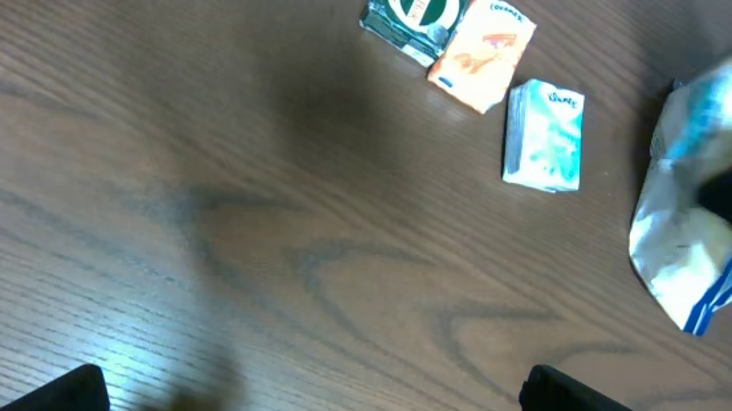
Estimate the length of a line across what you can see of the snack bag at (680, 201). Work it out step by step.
Physical span ≈ 20.0 cm
Edge pixels: (680, 88), (680, 328)
Span in the image = 328 − 88 = 240 px
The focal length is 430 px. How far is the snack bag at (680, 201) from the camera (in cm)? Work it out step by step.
Distance = focal length × physical span / span in the image = 430 × 20.0 / 240 = 35.8 cm
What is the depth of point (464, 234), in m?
0.318
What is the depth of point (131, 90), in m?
0.265
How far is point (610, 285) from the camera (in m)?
0.351
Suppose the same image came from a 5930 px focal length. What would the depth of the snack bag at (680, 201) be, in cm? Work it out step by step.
Distance = focal length × physical span / span in the image = 5930 × 20.0 / 240 = 494.2 cm
